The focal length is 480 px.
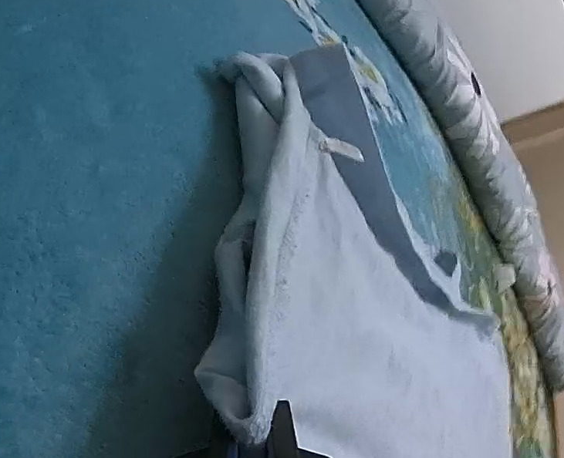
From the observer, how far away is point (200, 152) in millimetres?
186

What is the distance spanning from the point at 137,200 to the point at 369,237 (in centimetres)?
14.0

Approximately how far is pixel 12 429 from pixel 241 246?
0.09 meters

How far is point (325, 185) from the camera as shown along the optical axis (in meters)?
0.23

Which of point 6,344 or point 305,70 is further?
point 305,70

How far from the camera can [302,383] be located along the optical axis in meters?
0.15

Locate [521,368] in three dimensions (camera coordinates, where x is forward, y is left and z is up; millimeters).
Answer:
(689, -399, -217)

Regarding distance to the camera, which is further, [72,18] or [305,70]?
[305,70]

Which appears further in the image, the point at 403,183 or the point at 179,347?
the point at 403,183

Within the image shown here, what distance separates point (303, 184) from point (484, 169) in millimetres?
600

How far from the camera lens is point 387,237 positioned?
26.4cm

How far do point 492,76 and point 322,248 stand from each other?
1.81 metres

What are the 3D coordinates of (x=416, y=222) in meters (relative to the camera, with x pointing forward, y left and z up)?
(0.411, -0.119, 0.007)

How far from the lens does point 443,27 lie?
2.204ft

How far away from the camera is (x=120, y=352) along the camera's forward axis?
122mm

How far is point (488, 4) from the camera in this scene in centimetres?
149.9

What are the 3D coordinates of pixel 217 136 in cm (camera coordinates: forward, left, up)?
(20.1, 2.7, 4.0)

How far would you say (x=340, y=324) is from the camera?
0.634 feet

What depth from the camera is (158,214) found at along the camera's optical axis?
0.506 ft

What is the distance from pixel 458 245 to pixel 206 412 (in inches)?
18.25

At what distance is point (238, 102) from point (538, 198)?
2831 millimetres

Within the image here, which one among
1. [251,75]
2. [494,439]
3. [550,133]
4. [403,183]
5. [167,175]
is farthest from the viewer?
[550,133]

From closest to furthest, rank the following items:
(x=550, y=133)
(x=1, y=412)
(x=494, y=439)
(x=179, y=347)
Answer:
(x=1, y=412)
(x=179, y=347)
(x=494, y=439)
(x=550, y=133)
